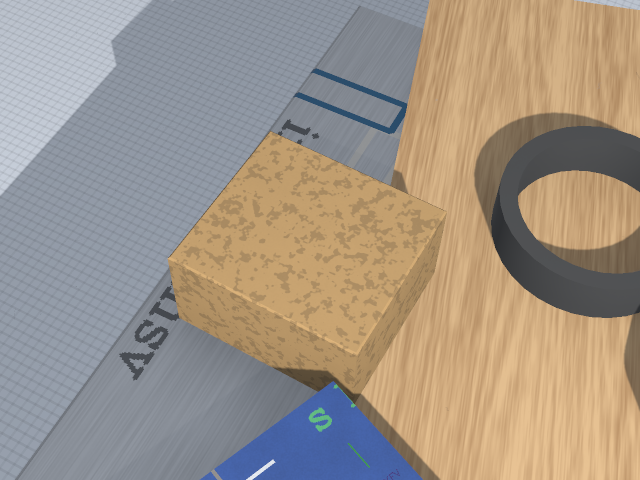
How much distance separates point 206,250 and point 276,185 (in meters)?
0.04

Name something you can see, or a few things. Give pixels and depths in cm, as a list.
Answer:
- box (307,265): 39.6 cm

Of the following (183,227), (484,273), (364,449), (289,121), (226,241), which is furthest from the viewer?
(183,227)

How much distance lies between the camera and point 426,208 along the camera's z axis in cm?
41.3

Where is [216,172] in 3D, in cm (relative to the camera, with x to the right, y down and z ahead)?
(-13.8, -9.0, 131.7)

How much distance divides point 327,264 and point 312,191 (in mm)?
37

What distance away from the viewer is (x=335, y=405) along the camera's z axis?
1.248 ft

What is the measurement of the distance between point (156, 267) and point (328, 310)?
87.1 cm

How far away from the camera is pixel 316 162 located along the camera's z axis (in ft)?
1.40

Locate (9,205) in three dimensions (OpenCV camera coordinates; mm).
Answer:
(-403, -45, 1280)

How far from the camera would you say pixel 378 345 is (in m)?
0.41

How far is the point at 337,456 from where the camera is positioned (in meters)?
0.37

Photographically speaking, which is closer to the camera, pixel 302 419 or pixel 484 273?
pixel 302 419

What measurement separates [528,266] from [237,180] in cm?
13.4

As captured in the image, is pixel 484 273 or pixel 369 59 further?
pixel 369 59

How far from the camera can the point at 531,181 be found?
0.48m

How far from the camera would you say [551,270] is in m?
0.43

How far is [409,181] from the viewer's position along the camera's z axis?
0.48 m
